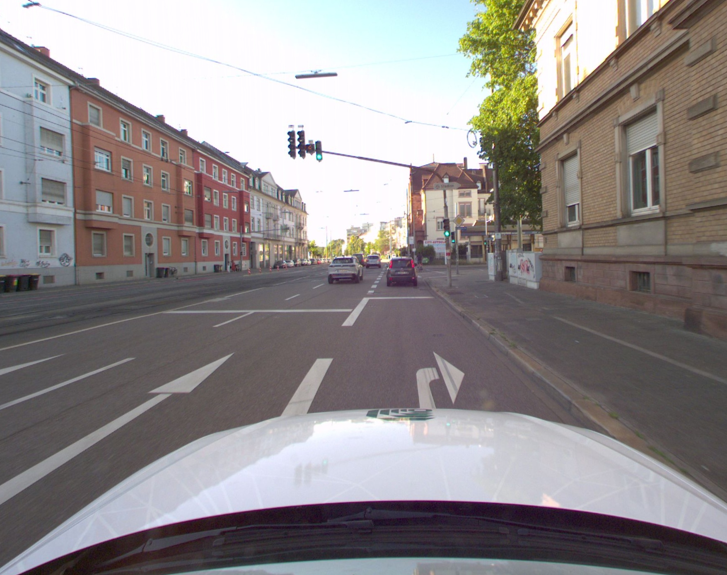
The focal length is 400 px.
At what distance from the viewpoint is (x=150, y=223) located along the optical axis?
4061 centimetres

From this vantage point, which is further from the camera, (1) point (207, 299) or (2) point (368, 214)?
(2) point (368, 214)

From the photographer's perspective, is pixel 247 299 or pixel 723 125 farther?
pixel 247 299

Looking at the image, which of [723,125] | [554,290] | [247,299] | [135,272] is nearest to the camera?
[723,125]

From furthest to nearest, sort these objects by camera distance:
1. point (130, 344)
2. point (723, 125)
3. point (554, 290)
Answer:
point (554, 290)
point (130, 344)
point (723, 125)

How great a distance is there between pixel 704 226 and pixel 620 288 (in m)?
3.47

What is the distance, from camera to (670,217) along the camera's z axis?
7.37 m

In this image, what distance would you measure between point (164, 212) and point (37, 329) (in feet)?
122

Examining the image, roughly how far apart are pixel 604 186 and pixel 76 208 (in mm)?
35395

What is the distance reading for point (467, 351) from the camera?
6550 millimetres

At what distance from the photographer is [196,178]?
4959 cm

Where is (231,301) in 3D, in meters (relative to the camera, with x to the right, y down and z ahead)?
(-4.80, 0.47, 15.36)

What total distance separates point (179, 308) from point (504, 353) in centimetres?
1107

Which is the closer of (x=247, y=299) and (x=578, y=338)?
(x=578, y=338)

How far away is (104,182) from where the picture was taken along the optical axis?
33607 millimetres

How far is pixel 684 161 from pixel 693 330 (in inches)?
121

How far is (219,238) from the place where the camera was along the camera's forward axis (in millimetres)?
55988

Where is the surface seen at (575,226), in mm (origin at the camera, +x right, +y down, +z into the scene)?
(6224, -1741, 11187)

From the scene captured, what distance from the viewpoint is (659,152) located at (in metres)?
7.47

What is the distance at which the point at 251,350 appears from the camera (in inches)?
277

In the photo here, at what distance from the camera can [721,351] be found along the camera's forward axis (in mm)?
5069

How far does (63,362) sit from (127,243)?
1404 inches

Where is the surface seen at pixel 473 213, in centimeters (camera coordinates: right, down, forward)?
(1993, -1315, 6981)
